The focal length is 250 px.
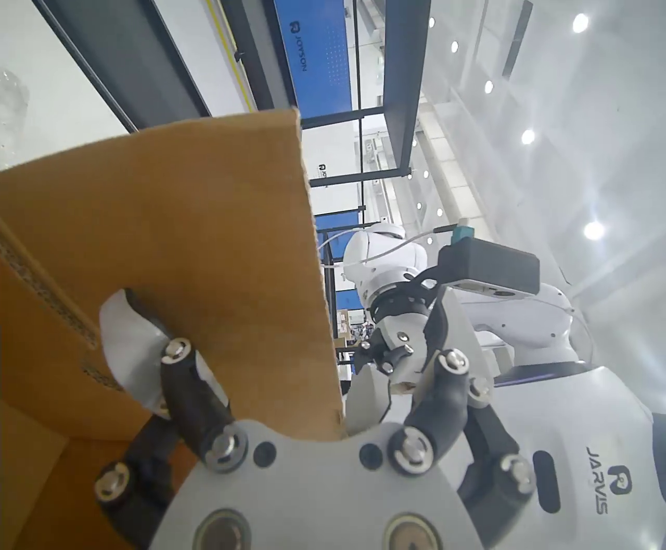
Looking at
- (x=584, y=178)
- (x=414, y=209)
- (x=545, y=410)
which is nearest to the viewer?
(x=545, y=410)

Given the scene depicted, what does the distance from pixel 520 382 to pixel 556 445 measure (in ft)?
0.308

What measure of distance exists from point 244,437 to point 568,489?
42.4 centimetres

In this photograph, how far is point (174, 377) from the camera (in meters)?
0.069

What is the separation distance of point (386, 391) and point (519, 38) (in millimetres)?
5658

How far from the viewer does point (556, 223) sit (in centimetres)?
387.9

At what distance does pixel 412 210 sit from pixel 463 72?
111.00 inches

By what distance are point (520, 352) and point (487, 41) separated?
5.853m

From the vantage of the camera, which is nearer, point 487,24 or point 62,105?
point 62,105

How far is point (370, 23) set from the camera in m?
4.523

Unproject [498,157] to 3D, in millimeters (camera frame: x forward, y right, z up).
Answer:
(4416, 3333, 2258)

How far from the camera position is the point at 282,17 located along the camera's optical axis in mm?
1858

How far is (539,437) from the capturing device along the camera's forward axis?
300 mm

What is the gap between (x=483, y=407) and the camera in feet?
0.243

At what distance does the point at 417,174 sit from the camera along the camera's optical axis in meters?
5.882

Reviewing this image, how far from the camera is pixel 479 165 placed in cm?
480.1

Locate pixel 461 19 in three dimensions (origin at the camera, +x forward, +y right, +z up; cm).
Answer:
(402.2, 255.8, 463.8)

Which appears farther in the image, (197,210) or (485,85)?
(485,85)

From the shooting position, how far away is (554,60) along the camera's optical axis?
10.176ft

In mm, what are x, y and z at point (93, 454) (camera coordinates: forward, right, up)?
(204, -201, -156)

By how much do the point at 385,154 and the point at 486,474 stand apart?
20.228 ft

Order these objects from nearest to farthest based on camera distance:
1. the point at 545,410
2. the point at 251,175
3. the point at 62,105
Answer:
the point at 251,175 → the point at 62,105 → the point at 545,410

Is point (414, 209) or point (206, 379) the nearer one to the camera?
point (206, 379)
